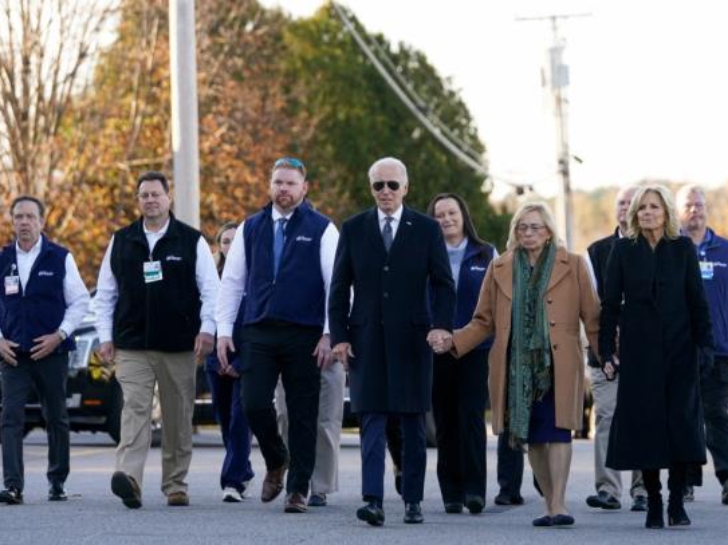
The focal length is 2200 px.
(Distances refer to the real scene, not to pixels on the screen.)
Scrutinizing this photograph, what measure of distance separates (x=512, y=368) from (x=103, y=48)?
2721cm

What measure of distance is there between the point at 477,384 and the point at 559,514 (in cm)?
173

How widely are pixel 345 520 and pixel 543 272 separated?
1.82 m

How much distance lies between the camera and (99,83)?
41.7 metres

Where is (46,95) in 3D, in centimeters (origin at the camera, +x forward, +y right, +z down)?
(3813, -549, -306)

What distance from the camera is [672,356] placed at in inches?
483

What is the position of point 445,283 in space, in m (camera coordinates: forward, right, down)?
(12.54, 0.47, 0.06)

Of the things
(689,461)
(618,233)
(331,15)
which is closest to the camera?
(689,461)

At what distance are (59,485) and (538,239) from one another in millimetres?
3569

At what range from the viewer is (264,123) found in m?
51.6

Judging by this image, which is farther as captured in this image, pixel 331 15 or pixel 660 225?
pixel 331 15

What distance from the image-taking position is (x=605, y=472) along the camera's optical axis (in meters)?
14.0

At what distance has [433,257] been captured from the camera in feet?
41.2

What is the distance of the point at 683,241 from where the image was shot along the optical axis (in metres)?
12.4

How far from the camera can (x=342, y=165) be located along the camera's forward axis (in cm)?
6782

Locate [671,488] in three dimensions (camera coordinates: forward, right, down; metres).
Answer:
(12.42, 1.73, 1.22)

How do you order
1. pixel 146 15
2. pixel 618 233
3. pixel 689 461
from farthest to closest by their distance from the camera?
pixel 146 15
pixel 618 233
pixel 689 461

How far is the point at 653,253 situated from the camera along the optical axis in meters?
12.4

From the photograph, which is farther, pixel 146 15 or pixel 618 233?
pixel 146 15

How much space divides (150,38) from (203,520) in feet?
106

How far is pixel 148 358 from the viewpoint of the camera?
13665 mm

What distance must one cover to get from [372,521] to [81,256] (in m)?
28.9

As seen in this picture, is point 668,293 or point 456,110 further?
point 456,110
